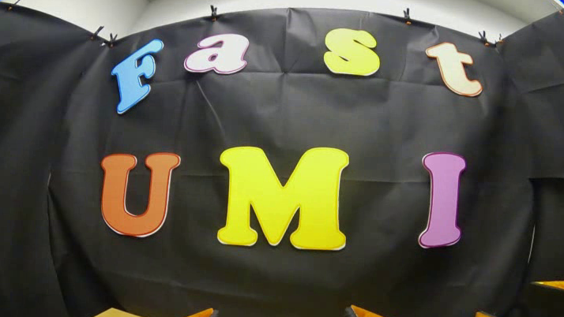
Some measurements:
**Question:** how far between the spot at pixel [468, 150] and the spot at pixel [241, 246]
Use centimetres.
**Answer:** About 76.1 cm, straight-line.

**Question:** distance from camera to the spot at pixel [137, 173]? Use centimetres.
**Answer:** The depth is 69.8 cm.

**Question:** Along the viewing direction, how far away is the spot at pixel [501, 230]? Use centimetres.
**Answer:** It's 54.7 cm away.

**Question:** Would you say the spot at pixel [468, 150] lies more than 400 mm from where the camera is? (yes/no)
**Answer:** yes

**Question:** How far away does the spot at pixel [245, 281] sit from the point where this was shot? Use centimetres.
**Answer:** Looks like 59.3 cm.

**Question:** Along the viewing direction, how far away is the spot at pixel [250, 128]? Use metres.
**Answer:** It's 0.705 m away.

